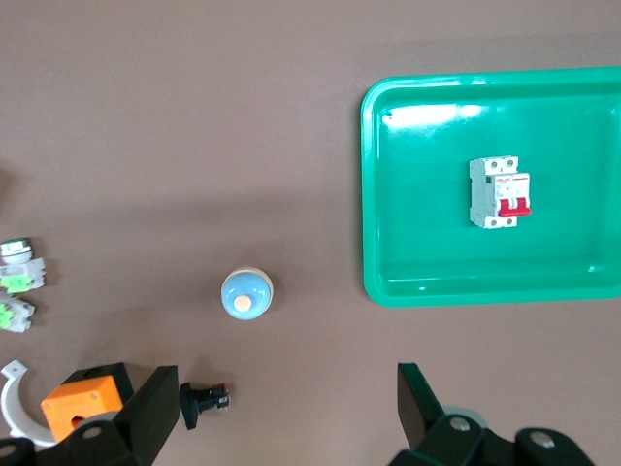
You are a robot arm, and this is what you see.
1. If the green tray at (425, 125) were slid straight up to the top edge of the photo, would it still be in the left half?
No
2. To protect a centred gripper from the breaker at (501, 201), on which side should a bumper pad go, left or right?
Right
